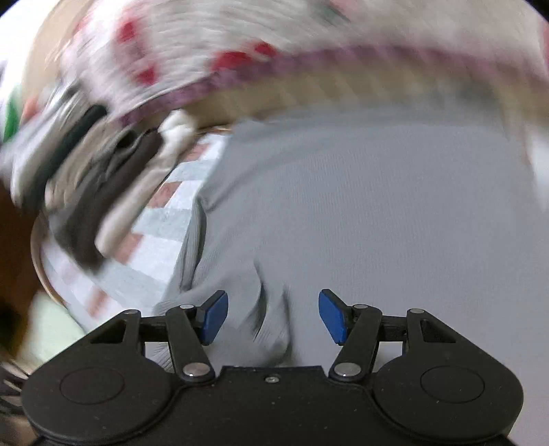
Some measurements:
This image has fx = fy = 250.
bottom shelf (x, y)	no bottom shelf in view
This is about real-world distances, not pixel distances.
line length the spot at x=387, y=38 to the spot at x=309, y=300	0.387m
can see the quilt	YES
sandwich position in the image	not in the image
